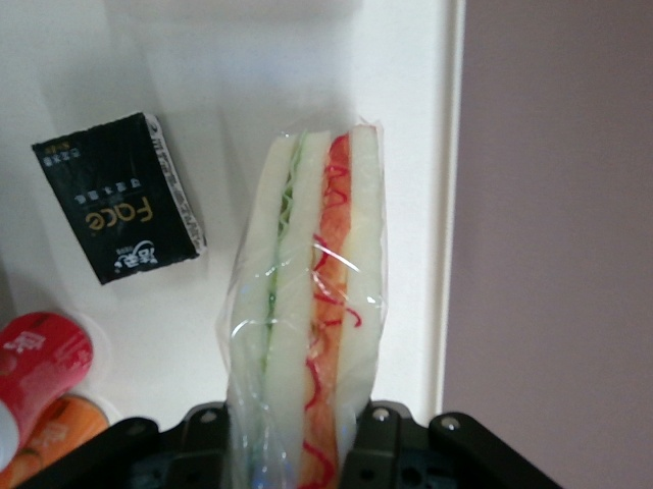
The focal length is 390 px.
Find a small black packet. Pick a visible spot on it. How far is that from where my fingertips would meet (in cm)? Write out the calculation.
Where the fingertips would meet: pixel (306, 379), depth ≈ 15.5 cm
Small black packet: pixel (109, 172), depth ≈ 17.9 cm
Ahead = object depth − fingertip depth = 17.9 − 15.5 = 2.4 cm
Right of the fingertips ≈ -9.2 cm
Down from the fingertips ≈ -8.7 cm
Total distance = √(ahead² + right² + down²) = √(2.4² + (-9.2)² + (-8.7)²) = 12.9 cm
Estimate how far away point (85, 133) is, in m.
0.175
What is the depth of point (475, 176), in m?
0.218
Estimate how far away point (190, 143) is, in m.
0.204
